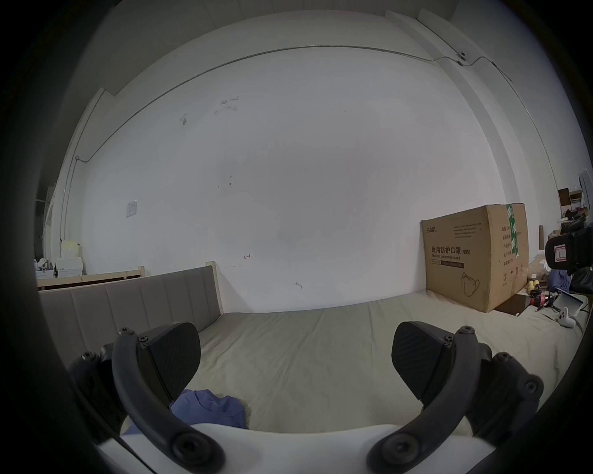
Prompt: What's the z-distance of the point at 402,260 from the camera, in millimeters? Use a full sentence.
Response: In camera coordinates, the point at 402,260 has a depth of 1063 millimeters.

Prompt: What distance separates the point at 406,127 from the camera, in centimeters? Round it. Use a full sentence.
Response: The distance between the lens and the point at 406,127 is 107 centimeters.

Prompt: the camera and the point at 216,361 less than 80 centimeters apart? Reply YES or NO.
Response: YES

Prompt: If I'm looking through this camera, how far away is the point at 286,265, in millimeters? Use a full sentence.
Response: The camera is separated from the point at 286,265 by 1140 millimeters.

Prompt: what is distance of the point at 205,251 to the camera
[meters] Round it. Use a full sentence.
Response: In camera coordinates, the point at 205,251 has a depth of 1.20 meters.

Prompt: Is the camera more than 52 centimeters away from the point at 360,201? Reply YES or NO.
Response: YES

